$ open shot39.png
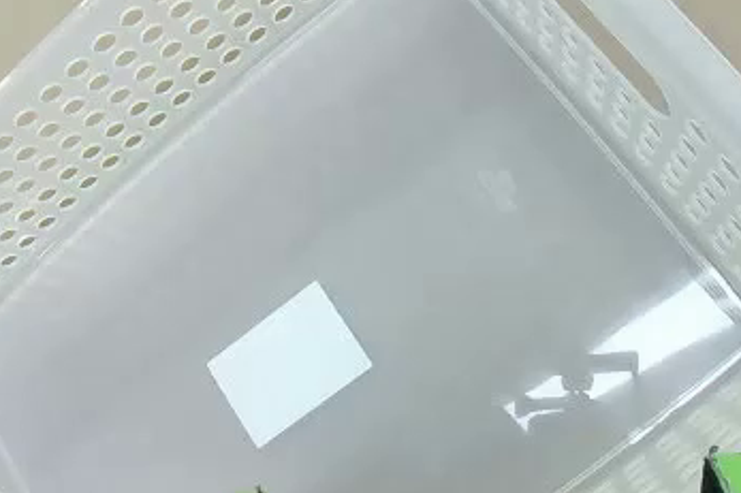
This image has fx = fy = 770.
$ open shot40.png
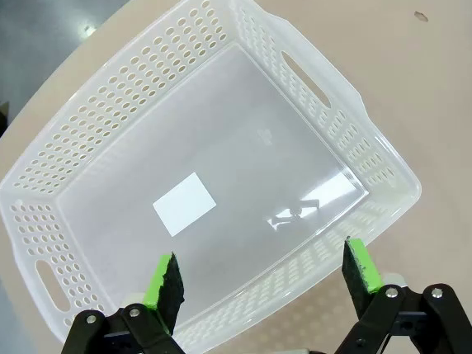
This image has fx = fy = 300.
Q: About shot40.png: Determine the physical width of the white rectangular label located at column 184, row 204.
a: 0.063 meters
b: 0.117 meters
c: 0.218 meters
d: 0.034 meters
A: d
